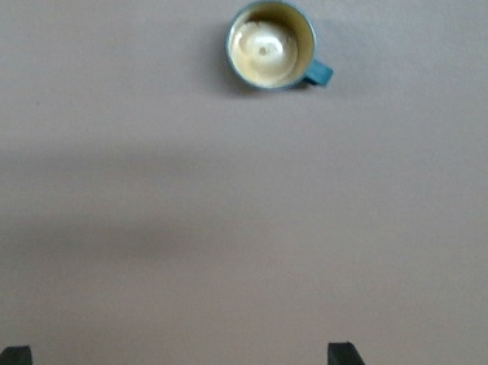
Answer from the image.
which way to slide the handle so it lines up with the gripper, left or right in the photo?
Left
Does the cup lie within 720mm of the gripper's fingertips in a direct line?
Yes
